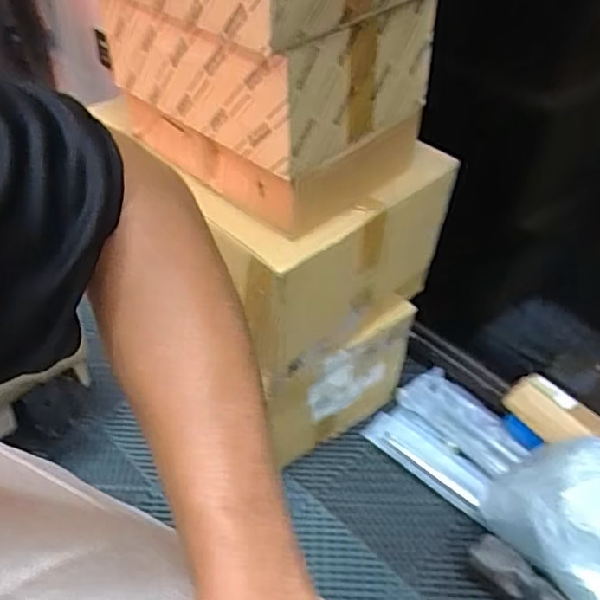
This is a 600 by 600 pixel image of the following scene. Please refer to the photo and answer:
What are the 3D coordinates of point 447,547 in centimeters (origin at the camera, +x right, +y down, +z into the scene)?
(23.8, 40.6, 100.0)

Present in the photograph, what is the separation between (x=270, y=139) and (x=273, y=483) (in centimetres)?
49.6

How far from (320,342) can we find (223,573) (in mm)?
660

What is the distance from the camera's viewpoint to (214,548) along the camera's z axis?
0.825 ft

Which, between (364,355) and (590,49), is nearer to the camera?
(364,355)

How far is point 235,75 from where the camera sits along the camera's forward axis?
0.68 m

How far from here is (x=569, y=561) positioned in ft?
2.86

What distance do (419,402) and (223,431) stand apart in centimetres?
96.8

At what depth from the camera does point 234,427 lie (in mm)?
274

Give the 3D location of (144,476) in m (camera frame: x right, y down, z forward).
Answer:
(-0.292, 0.331, 1.098)

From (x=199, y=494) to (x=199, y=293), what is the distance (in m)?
0.09

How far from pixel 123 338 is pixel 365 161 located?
582 millimetres

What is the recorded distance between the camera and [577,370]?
1.11 metres

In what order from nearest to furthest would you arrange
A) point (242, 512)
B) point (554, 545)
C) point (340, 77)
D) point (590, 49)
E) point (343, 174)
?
point (242, 512) < point (340, 77) < point (343, 174) < point (554, 545) < point (590, 49)

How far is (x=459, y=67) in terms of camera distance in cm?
96.2

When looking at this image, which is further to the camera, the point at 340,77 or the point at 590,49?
the point at 590,49

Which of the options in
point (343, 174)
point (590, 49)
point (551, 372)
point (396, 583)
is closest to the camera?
point (343, 174)

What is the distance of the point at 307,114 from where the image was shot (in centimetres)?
67.6

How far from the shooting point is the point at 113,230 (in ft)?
0.89

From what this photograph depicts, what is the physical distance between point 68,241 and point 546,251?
3.954ft

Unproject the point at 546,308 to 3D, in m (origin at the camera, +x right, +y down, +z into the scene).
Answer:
(0.522, 0.021, 1.351)

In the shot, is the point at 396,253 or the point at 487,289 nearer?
the point at 396,253

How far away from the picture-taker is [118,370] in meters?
0.28
